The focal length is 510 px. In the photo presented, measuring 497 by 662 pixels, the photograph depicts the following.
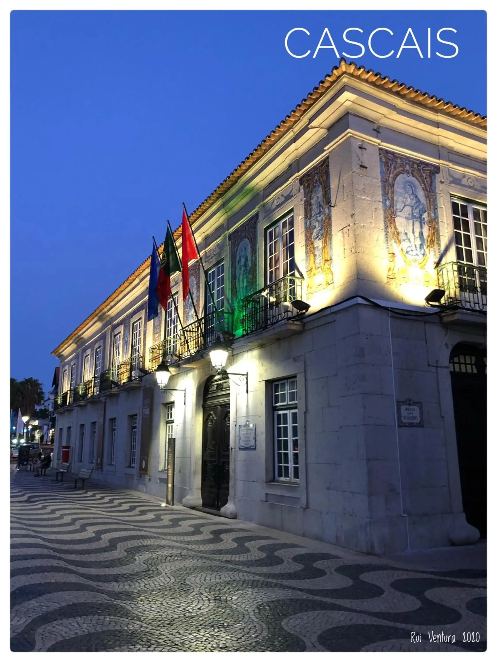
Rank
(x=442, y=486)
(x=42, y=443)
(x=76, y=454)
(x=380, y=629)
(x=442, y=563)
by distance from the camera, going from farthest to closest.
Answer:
(x=42, y=443), (x=76, y=454), (x=442, y=486), (x=442, y=563), (x=380, y=629)

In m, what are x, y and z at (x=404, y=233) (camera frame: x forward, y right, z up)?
(7.66, 2.36, 1.48)

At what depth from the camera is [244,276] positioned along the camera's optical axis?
404 inches

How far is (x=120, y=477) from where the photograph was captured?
55.3ft

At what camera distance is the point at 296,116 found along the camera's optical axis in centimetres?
844

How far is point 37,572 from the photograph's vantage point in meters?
5.29

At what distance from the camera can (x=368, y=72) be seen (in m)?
7.44

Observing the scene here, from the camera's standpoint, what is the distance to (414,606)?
422 cm

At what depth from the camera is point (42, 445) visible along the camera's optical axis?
1575 inches

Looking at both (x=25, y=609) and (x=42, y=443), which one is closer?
(x=25, y=609)

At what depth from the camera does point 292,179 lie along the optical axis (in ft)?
29.6

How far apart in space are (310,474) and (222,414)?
11.6 feet

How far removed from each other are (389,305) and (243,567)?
12.9 feet

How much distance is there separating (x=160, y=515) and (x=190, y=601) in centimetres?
567

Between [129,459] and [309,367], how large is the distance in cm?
1068

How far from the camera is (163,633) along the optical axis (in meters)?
3.62

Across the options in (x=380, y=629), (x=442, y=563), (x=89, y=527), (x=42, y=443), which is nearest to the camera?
(x=380, y=629)

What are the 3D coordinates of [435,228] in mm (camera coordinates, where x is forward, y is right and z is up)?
(8008, 2960, 1619)

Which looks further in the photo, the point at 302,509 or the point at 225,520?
the point at 225,520

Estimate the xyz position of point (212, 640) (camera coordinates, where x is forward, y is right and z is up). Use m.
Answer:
(3.48, -0.25, -2.13)

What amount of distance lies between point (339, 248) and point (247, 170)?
3635 millimetres

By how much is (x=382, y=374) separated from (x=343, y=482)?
155 cm

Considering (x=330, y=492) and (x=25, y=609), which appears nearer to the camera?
(x=25, y=609)
